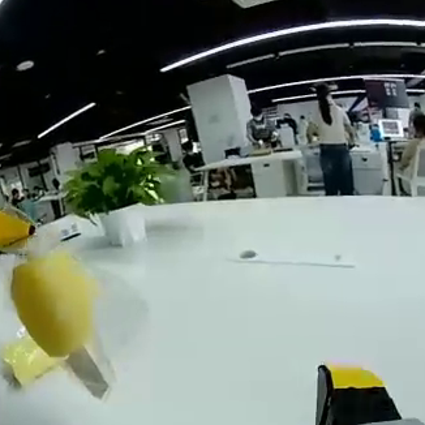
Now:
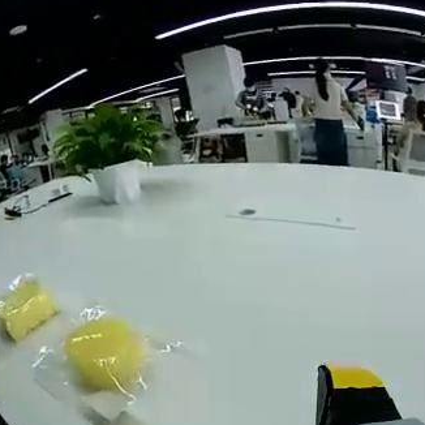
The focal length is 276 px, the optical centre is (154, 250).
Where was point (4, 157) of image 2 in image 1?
[15, 190]
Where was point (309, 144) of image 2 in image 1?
[315, 170]
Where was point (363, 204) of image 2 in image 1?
[364, 237]
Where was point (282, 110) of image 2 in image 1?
[287, 136]
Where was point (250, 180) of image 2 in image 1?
[255, 218]
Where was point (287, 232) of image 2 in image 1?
[285, 276]
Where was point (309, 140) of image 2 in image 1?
[315, 166]
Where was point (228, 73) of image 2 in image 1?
[233, 102]
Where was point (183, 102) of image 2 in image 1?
[190, 133]
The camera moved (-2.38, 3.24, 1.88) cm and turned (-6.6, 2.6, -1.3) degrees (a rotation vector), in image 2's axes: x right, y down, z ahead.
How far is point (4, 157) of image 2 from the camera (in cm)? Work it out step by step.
Match in image 1: (15, 190)
Lens distortion: too large to triangulate
Depth by eye: about 557.7 cm
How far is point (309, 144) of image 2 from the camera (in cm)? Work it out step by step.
Match in image 1: (315, 170)
Lens distortion: too large to triangulate
Depth by eye: about 247.4 cm
